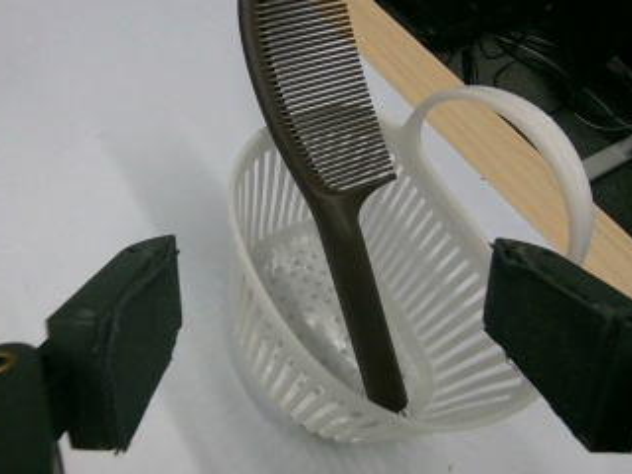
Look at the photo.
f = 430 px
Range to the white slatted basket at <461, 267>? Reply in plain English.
Looks like 19.9 centimeters.
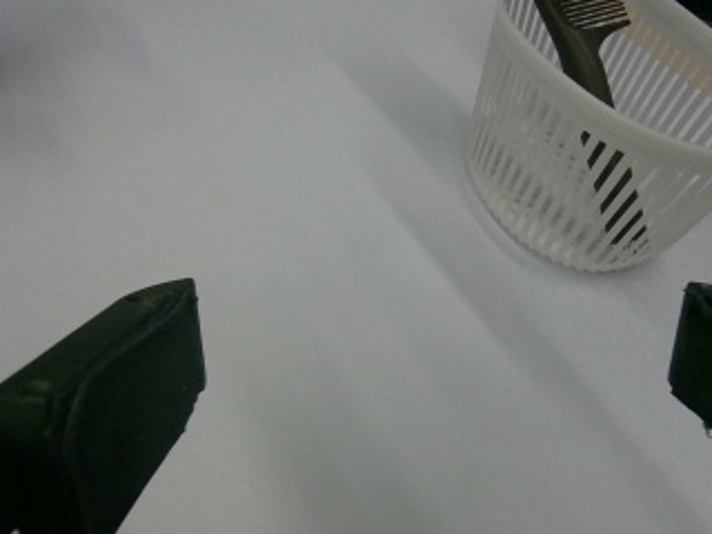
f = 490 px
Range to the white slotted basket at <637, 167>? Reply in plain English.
Looks like 17.6 centimeters.
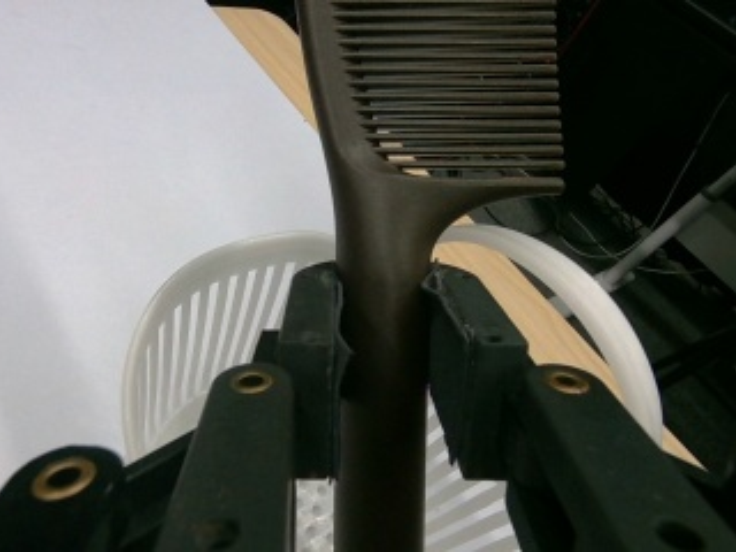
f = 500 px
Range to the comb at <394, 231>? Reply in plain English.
Looks like 9.3 centimeters.
